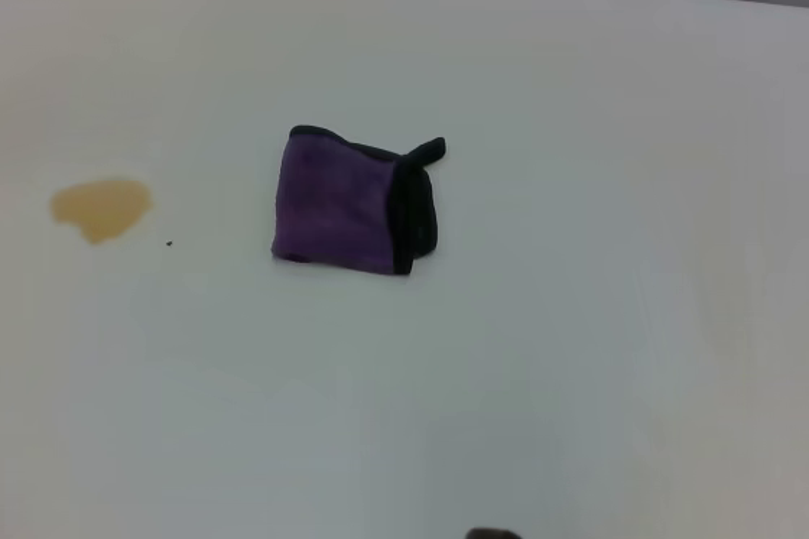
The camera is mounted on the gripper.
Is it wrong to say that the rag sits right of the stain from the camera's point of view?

no

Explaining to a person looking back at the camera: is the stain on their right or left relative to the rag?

right

